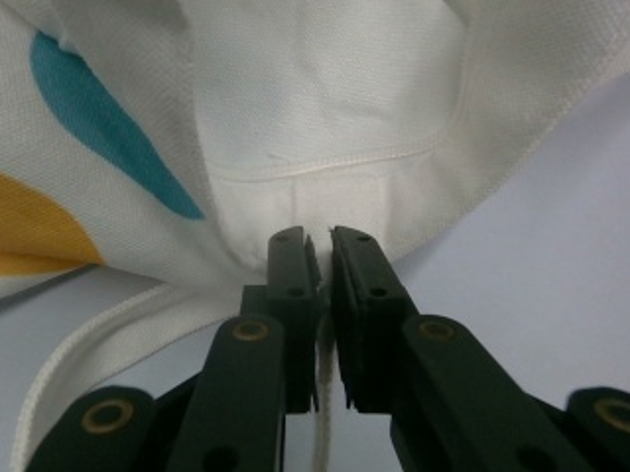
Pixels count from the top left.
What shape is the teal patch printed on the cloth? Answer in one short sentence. It is a long, leaf-like shape that narrows to a point.
What's the 3D distance the white fabric @ (x=304, y=97) to the spot @ (x=105, y=333), in inches? Format: JSON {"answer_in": 3.6}
For this photo, is the white fabric @ (x=304, y=97) or pixel (x=406, y=386) closer to the camera? Format: JSON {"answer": "pixel (x=406, y=386)"}
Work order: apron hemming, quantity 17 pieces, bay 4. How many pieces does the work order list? 17 pieces
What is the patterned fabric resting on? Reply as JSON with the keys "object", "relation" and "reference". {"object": "patterned fabric", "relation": "on", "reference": "pale flat surface"}
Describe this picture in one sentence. A black two-fingered gripper is positioned at a piece of white fabric with teal and yellow printed shapes, lying on a pale surface.
